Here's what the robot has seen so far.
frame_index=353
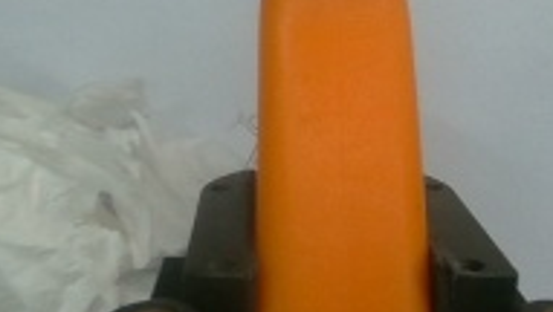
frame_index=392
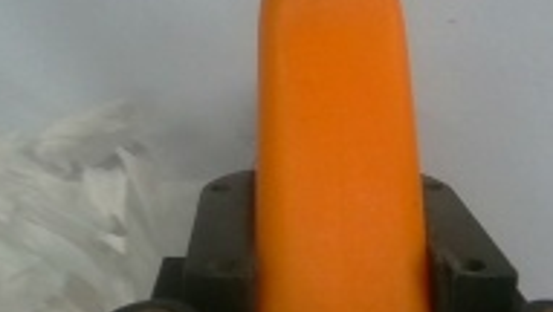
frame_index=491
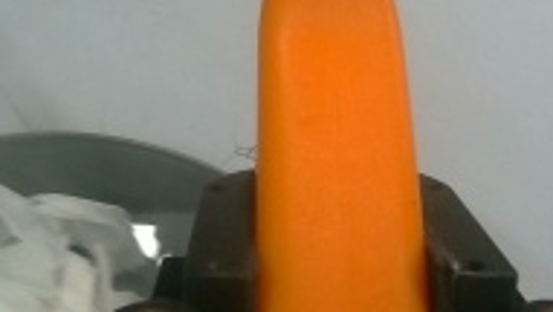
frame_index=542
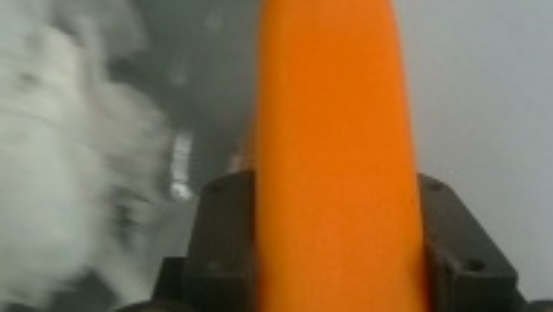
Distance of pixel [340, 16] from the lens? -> Approximately 100 mm.
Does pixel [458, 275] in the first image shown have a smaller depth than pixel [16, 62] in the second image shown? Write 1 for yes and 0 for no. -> 1
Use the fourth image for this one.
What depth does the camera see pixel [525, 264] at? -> Approximately 161 mm.
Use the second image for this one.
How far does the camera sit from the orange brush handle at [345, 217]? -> Approximately 84 mm.
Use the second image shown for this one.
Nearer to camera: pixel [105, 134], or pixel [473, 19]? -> Pixel [105, 134].
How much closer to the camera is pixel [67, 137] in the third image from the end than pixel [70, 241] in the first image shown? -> 24 mm.
